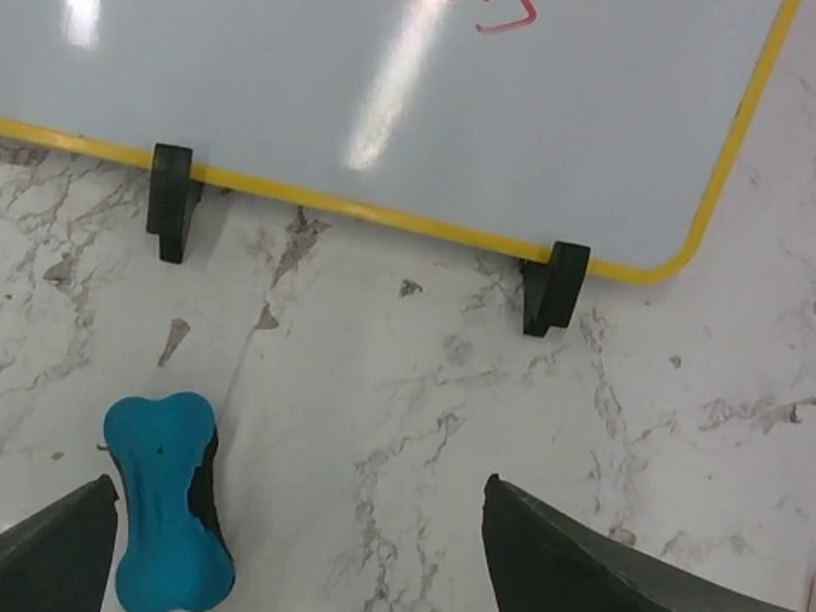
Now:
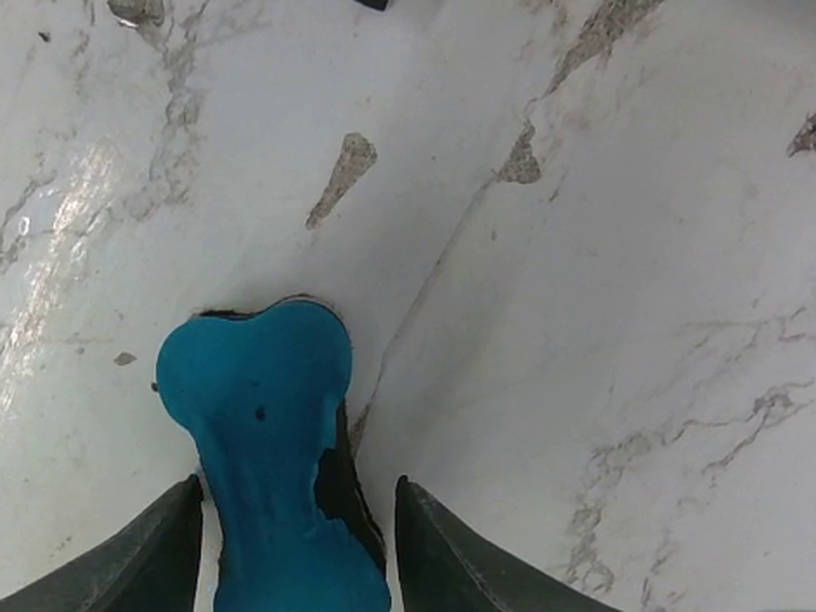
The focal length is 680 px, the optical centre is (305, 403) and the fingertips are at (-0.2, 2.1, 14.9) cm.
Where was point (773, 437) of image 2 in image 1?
[456, 439]
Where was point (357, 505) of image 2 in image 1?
[213, 510]
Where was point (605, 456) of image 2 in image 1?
[363, 467]
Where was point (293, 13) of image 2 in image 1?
[136, 271]
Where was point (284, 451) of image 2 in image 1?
[171, 473]
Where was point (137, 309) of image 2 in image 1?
[63, 425]
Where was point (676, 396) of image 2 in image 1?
[391, 424]
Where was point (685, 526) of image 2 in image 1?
[427, 503]
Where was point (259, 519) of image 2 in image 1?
[151, 515]
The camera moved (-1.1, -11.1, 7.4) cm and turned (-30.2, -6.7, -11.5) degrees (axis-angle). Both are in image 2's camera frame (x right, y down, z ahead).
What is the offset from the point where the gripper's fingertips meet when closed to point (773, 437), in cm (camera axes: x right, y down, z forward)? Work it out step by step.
Same point in image 1: (456, 439)
Lens distortion: small
Without the rotation = (456, 439) rotated by (30.2, 6.7, 11.5) degrees = (593, 96)
Shift in y = 96 − 437 = -341 px
Pixels from centre = 96 − 403 = -307 px
Depth = (focal length × move down − pixels from centre × move ahead) / shift = (680 × (-11.1) − (-307) × 7.4) / (-341) = (-7548 − (-2271.8)) / (-341) = -5276.2 / (-341) = 15.5 cm
Right of the camera = (x − centre x) × depth / focal length = (773 − 305) × 15.5 / 680 = 10.7 cm
Down from the camera = (y − centre y) × depth / focal length = (437 − 403) × 15.5 / 680 = 0.8 cm
From the fingertips = (right, down, depth) − fingertips = (10.7, 0.8, 15.5) − (-0.2, 2.1, 14.9) = (10.9, -1.3, 0.6) cm
Between the fingers? no
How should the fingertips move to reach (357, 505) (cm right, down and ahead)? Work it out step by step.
Same point in image 1: (213, 510)
Lens distortion: small
Without the rotation = (213, 510) rotated by (30.2, 6.7, 11.5) degrees = (309, 127)
Shift in y = 127 − 505 = -378 px
Pixels from centre = 127 − 403 = -276 px
Depth = (focal length × move down − pixels from centre × move ahead) / shift = (680 × (-11.1) − (-276) × 7.4) / (-378) = (-7548 − (-2042.4)) / (-378) = -5505.6 / (-378) = 14.6 cm
Right of the camera = (x − centre x) × depth / focal length = (357 − 305) × 14.6 / 680 = 1.1 cm
Down from the camera = (y − centre y) × depth / focal length = (505 − 403) × 14.6 / 680 = 2.2 cm
From the fingertips = (right, down, depth) − fingertips = (1.1, 2.2, 14.6) − (-0.2, 2.1, 14.9) = (1.3, 0.1, -0.3) cm
Between the fingers? yes
